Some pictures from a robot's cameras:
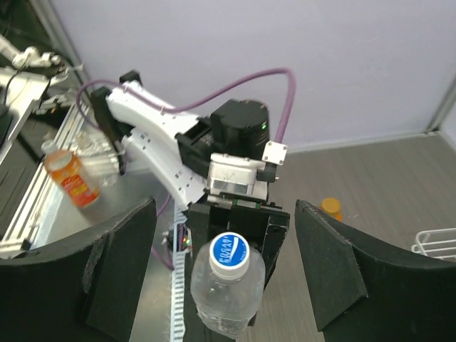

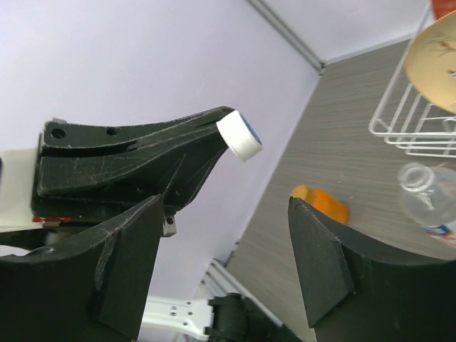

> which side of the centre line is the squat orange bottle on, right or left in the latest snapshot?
right
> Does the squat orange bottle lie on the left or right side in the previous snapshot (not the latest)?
left
